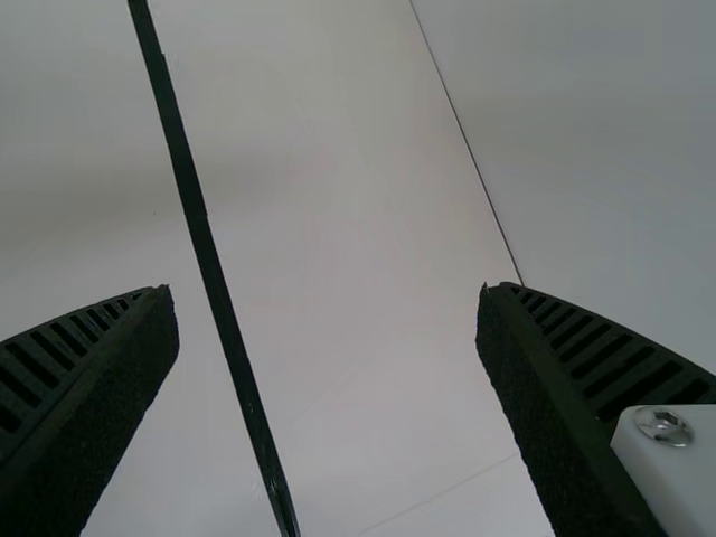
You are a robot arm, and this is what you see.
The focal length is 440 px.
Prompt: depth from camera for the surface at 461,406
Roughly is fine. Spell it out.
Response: Four hundred thirty-four millimetres

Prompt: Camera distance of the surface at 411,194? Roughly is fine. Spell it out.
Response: Four hundred seventy-nine millimetres

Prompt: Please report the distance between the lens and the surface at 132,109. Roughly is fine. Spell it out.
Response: Four hundred nineteen millimetres

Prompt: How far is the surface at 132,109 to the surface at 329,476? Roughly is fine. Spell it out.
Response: Three hundred eighty-eight millimetres

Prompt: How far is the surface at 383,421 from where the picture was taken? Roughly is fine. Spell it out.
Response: Four hundred ten millimetres

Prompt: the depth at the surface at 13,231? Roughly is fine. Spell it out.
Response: Three hundred sixty-six millimetres

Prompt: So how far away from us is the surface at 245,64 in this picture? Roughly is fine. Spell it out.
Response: Four hundred sixty-four millimetres

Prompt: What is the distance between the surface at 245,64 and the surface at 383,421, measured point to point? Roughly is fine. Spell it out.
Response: Three hundred ninety millimetres

